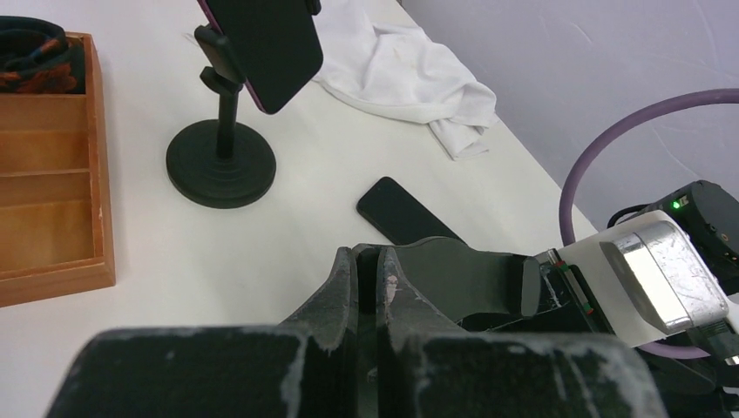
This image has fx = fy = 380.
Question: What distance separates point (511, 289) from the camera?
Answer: 17 centimetres

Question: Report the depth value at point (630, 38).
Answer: 54 centimetres

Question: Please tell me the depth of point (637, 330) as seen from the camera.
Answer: 18 centimetres

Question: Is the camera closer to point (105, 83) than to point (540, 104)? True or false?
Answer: true

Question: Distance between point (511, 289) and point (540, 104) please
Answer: 60 centimetres

